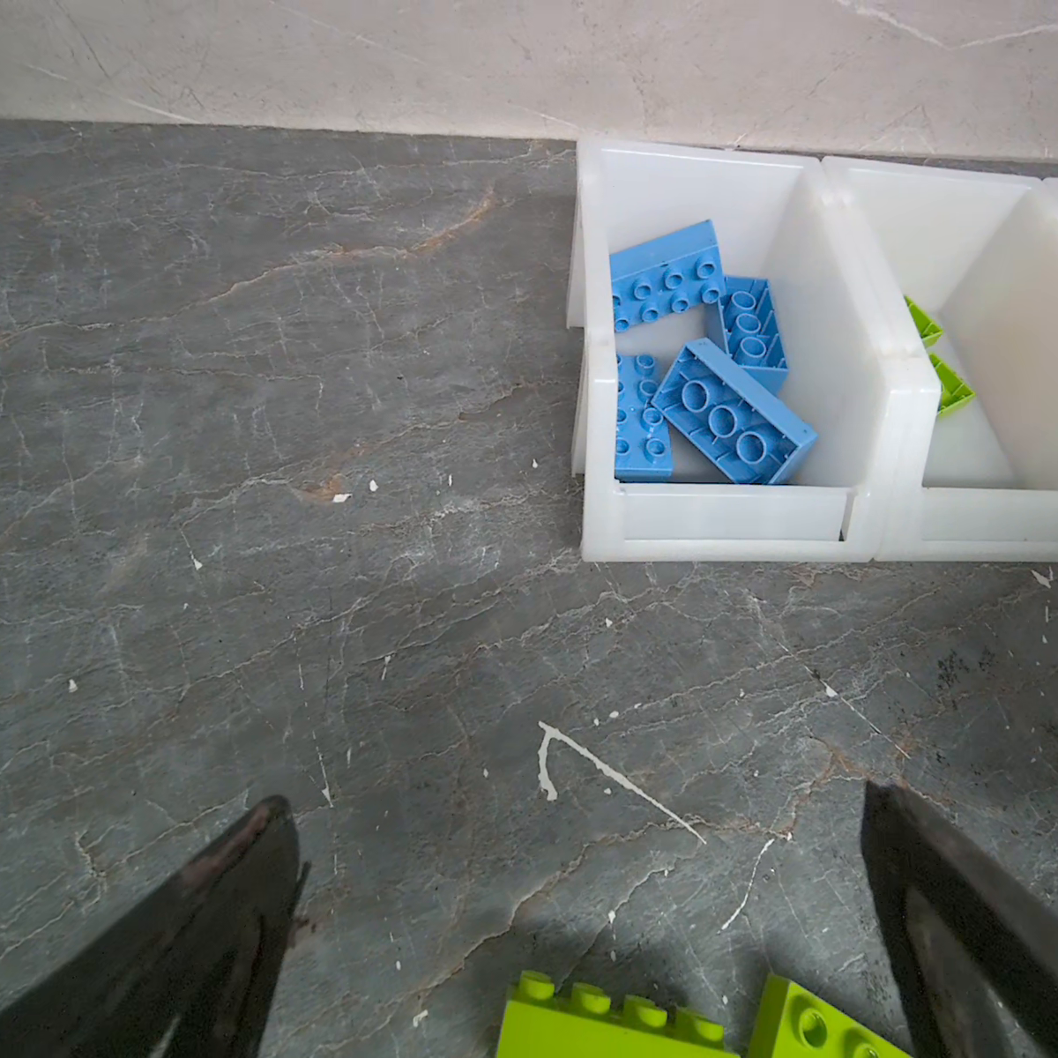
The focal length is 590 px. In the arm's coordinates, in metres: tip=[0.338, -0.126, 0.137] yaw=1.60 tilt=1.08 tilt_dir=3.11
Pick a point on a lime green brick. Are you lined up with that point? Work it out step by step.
Lime green brick: at (551, 1026)
Going straight down, the gripper lands at: (546, 897)
Error right in the image: about 0.000 m
Error up in the image: about -0.029 m
Image right, in the arm's axes = (cos(yaw), sin(yaw)) = (cos(1.60), sin(1.60)) = (-0.029, 1.000)
Image up, in the arm's axes = (-sin(yaw), cos(yaw)) = (-1.000, -0.029)
Move = error right * image right + error up * image up = 0.000 * (-0.029, 1.000) + (-0.029) * (-1.000, -0.029) = (0.029, 0.001) m
Goal = tip + move = (0.338, -0.126) + (0.029, 0.001) = (0.367, -0.125) m
Distance to move = sqrt(0.029^2 + 0.001^2) = 0.029 m
Lined up (within 0.02 m)? 0.029 >= 0.02, so no
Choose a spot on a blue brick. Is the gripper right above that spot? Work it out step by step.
Blue brick: at (722, 409)
Going straight down, the gripper lands at: (546, 897)
Error right in the image: about 0.067 m
Error up in the image: about 0.161 m
Image right, in the arm's axes = (cos(yaw), sin(yaw)) = (cos(1.60), sin(1.60)) = (-0.029, 1.000)
Image up, in the arm's axes = (-sin(yaw), cos(yaw)) = (-1.000, -0.029)
Move = error right * image right + error up * image up = 0.067 * (-0.029, 1.000) + 0.161 * (-1.000, -0.029) = (-0.163, 0.062) m
Goal = tip + move = (0.338, -0.126) + (-0.163, 0.062) = (0.175, -0.064) m
Distance to move = sqrt((-0.163)^2 + 0.062^2) = 0.174 m
Lined up (within 0.02 m)? 0.174 >= 0.02, so no
